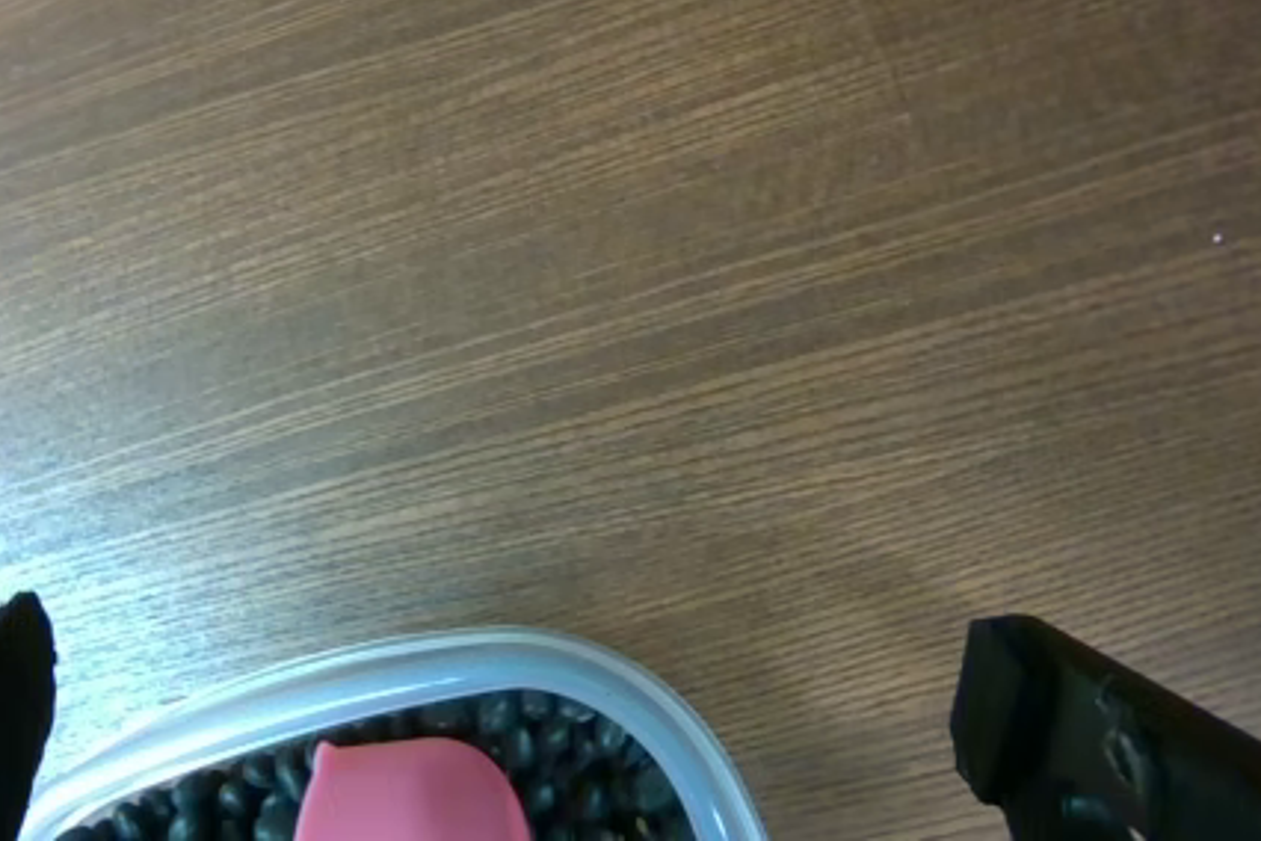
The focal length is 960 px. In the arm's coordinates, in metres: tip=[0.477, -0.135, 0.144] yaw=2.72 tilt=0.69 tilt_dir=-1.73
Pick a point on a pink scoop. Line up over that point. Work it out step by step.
Pink scoop: pixel (407, 792)
Going straight down, the gripper lands at: (651, 585)
Gap right in the image ~ -0.042 m
Gap up in the image ~ -0.036 m
Image right, in the arm's axes = (cos(yaw), sin(yaw)) = (cos(2.72), sin(2.72)) = (-0.912, 0.409)
Image up, in the arm's axes = (-sin(yaw), cos(yaw)) = (-0.409, -0.912)
Move = gap right * image right + gap up * image up = -0.042 * (-0.912, 0.409) + (-0.036) * (-0.409, -0.912) = (0.053, 0.016) m
New position = tip + move = (0.477, -0.135) + (0.053, 0.016) = (0.530, -0.119) m
Length of the move = sqrt(0.053**2 + 0.016**2) = 0.055 m
Lined up before the move (within 0.02 m)? 0.055 >= 0.02, so no
